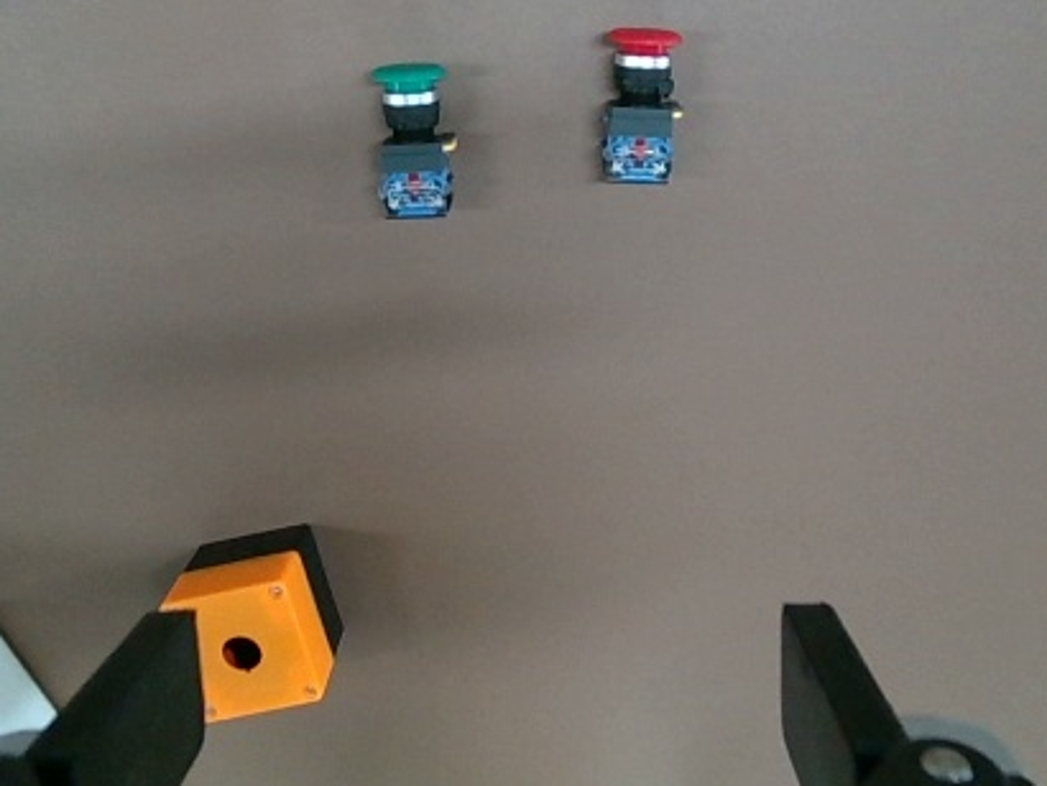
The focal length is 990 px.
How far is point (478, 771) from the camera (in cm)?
64.1
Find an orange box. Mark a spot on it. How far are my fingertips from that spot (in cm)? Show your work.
Where the fingertips would meet: at (492, 623), depth ≈ 16.4 cm
Orange box: at (261, 623), depth ≈ 54.0 cm
Ahead = object depth - fingertip depth = 54.0 - 16.4 = 37.6 cm
Right of the fingertips ≈ -15.2 cm
Down from the fingertips ≈ 13.8 cm
Total distance = sqrt(ahead^2 + right^2 + down^2) = sqrt(37.6^2 + (-15.2)^2 + 13.8^2) = 42.8 cm
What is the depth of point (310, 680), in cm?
55.1
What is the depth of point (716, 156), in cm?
54.1
